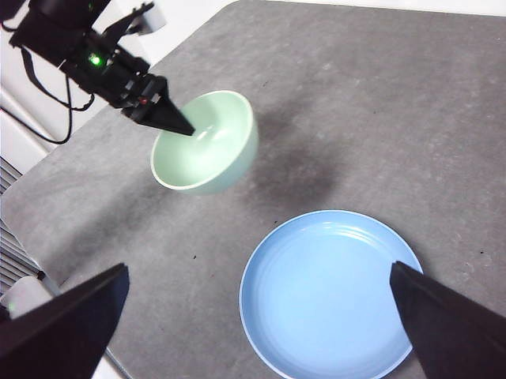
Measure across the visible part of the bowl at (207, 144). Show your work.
Real size ≈ 13.7 cm
Edge pixels: (166, 187), (250, 103)
Size in pixels = √((250 − 166)² + (187 − 103)²) = 119 px
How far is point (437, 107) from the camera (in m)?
0.529
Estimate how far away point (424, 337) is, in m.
0.101
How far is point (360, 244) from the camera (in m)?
0.428
